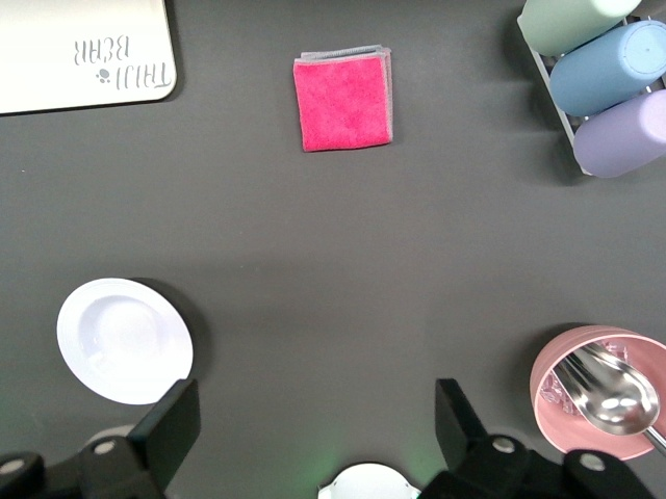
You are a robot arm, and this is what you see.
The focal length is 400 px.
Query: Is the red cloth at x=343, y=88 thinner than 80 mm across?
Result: no
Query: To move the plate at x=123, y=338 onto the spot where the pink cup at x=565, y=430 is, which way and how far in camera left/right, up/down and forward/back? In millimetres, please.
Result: right by 677 mm / down by 119 mm / back by 70 mm
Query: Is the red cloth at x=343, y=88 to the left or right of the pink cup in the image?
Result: left
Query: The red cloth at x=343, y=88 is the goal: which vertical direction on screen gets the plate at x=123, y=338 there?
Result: up
